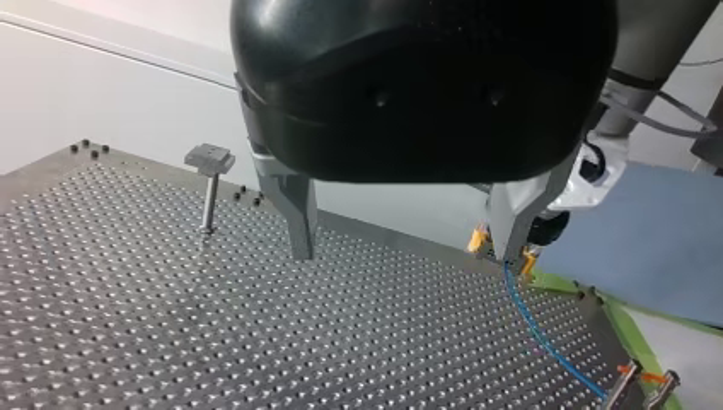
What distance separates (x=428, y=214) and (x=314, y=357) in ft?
2.690

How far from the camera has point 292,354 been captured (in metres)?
0.495

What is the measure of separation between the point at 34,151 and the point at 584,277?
131.4cm

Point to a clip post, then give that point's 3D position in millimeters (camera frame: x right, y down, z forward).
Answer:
[626,380], at (162, 99, 325)

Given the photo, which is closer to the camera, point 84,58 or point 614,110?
point 614,110

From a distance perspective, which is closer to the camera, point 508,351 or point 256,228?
point 508,351

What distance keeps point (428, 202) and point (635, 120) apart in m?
0.862

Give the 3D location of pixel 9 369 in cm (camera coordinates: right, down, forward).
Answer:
(-27.3, 11.3, 39.4)

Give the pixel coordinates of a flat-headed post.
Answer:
[208,183]

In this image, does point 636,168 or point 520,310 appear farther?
point 636,168

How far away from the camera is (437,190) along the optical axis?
4.111 ft

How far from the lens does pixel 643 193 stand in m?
1.107

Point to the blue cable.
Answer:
(537, 337)

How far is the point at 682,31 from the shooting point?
359 mm

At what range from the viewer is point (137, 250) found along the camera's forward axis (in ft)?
1.888

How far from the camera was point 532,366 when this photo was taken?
58.4 cm

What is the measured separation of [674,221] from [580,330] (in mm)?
515

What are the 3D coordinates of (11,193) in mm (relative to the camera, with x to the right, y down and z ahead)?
(-417, -32, 607)

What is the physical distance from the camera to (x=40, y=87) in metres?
1.239

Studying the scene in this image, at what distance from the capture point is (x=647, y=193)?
1108 millimetres
